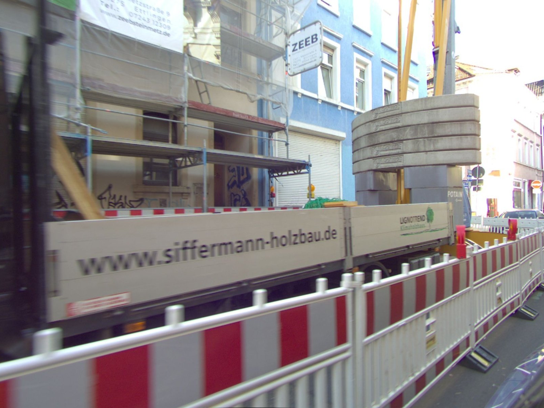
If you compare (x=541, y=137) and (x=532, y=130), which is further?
(x=541, y=137)

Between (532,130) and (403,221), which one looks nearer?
(403,221)

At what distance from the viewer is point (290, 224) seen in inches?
119

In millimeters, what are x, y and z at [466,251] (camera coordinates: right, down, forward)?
(4135, 969, 7404)

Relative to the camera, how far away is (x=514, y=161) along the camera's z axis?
2843 cm

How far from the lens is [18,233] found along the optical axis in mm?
1819

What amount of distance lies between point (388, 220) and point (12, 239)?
11.9 ft

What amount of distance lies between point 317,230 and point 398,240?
1557 millimetres

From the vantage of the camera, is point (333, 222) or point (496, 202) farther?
point (496, 202)

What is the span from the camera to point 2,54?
5.95ft

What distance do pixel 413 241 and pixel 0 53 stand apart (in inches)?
176

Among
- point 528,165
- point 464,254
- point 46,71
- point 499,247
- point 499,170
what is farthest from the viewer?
point 528,165

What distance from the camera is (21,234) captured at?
1825 millimetres

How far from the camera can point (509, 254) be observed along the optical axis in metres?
4.48

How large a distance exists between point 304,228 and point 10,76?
7.77 feet

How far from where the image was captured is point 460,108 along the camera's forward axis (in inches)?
286

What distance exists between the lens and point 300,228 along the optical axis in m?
3.13

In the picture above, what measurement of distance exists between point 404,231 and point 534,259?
3.11 metres

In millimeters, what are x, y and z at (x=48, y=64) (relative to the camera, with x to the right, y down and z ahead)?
(-1209, -724, 1761)

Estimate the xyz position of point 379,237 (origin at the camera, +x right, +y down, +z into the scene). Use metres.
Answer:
(1.25, 0.38, 4.00)

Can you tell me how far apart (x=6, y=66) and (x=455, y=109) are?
7.77 m

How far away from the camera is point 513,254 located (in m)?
4.65

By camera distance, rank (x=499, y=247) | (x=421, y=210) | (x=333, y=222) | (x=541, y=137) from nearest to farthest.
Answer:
(x=333, y=222), (x=499, y=247), (x=421, y=210), (x=541, y=137)
